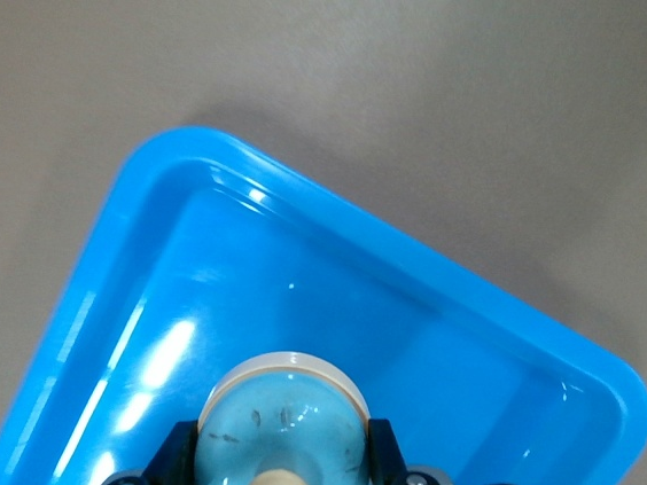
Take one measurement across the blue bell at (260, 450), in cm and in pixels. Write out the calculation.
Real size ≈ 5.4 cm
Edges: (196, 450), (366, 450)
Size in pixels = 366 - 196 = 170 px
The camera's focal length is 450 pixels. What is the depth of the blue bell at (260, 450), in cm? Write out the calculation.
Distance = focal length * real size / size in pixels = 450 * 5.4 / 170 = 14.3 cm
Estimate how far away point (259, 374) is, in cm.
14.9
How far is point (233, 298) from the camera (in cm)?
21.9
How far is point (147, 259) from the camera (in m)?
0.207
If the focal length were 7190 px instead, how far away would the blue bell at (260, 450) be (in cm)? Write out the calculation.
Distance = focal length * real size / size in pixels = 7190 * 5.4 / 170 = 228.4 cm
